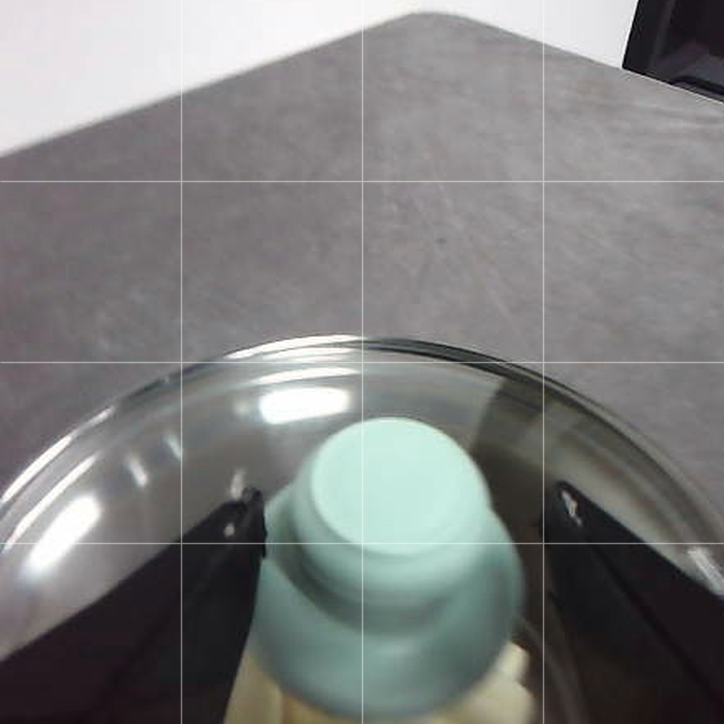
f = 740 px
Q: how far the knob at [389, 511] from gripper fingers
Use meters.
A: Approx. 0.012 meters
